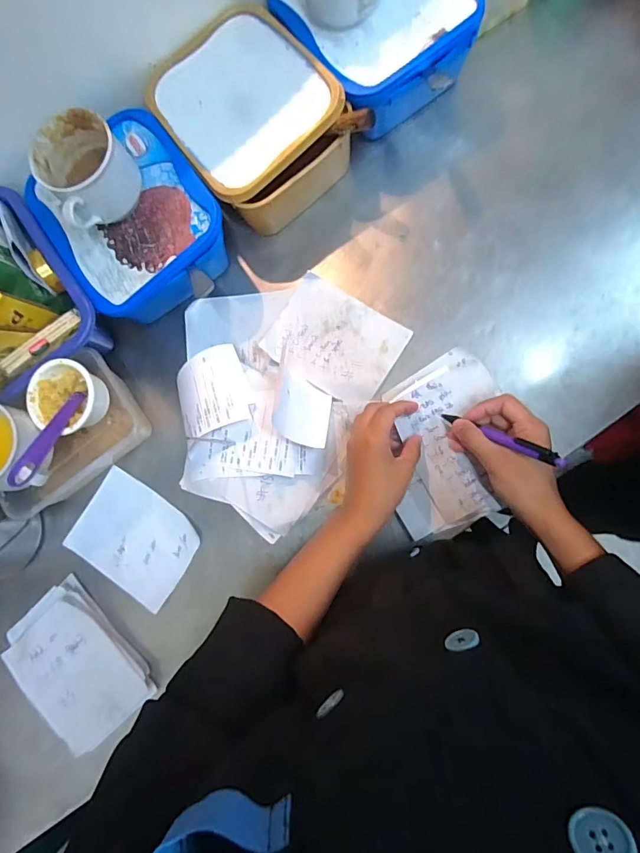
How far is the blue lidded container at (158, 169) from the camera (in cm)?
51.1
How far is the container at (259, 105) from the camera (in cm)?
50.3
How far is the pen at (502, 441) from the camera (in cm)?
41.1
